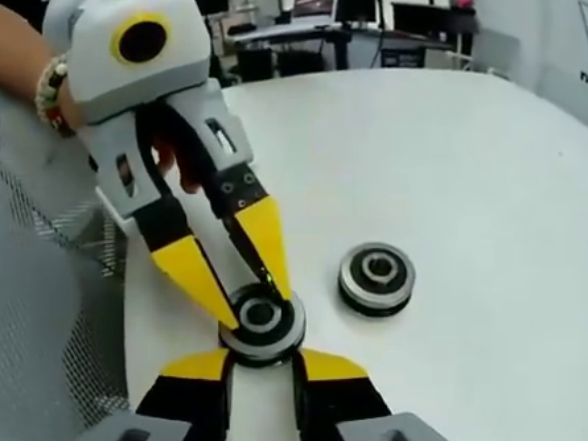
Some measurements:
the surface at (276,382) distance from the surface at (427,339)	8.1 centimetres
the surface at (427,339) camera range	12.9 centimetres
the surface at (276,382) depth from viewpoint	11.8 centimetres
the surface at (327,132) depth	31.6 centimetres
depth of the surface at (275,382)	11.8 centimetres
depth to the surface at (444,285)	15.3 centimetres
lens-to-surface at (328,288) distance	15.8 centimetres
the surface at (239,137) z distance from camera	14.1 centimetres
